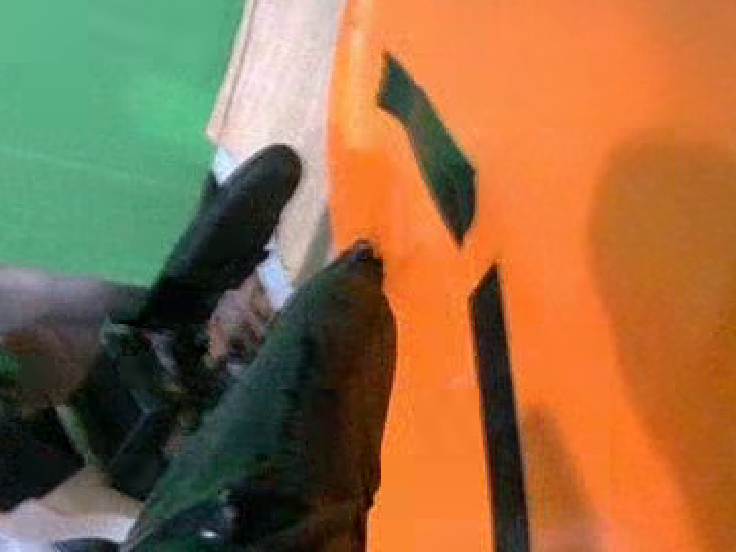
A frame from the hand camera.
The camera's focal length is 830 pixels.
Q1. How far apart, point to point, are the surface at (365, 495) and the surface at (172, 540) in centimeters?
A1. 1.7

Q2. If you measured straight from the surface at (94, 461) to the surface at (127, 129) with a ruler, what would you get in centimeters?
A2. 21.7

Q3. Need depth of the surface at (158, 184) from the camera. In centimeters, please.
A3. 44.6

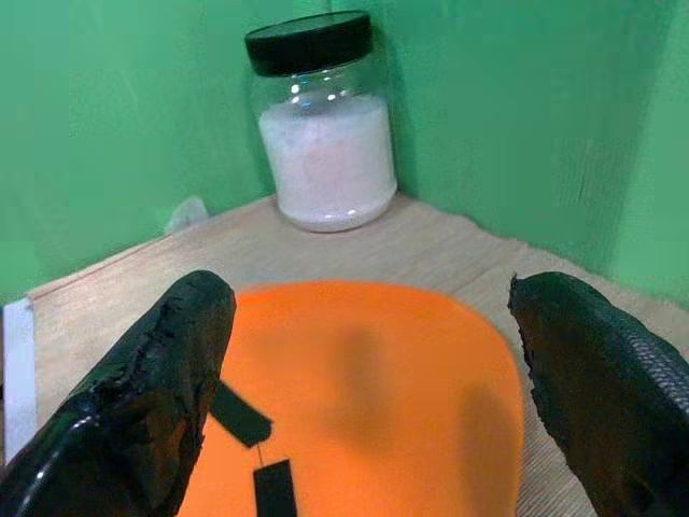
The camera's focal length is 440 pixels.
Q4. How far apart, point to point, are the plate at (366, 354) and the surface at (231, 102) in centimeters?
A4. 26.8

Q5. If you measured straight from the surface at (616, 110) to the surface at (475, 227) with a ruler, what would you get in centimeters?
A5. 13.7

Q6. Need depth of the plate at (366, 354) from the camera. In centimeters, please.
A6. 24.5

